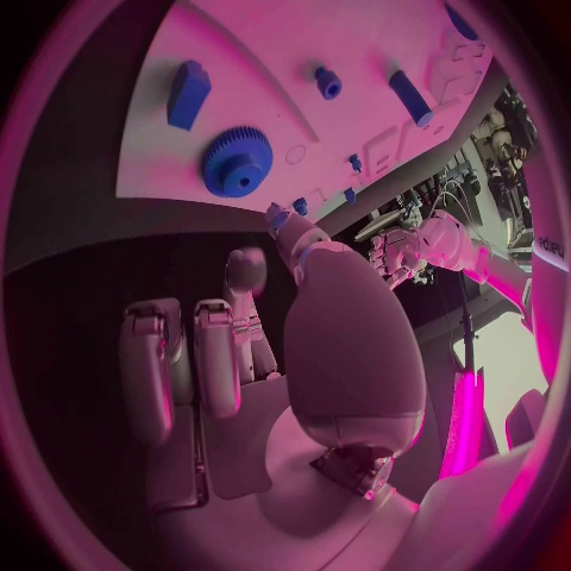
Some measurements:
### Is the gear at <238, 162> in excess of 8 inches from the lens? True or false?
false

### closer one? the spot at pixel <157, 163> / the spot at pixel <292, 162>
spot at pixel <157, 163>

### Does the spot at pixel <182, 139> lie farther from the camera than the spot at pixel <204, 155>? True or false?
false

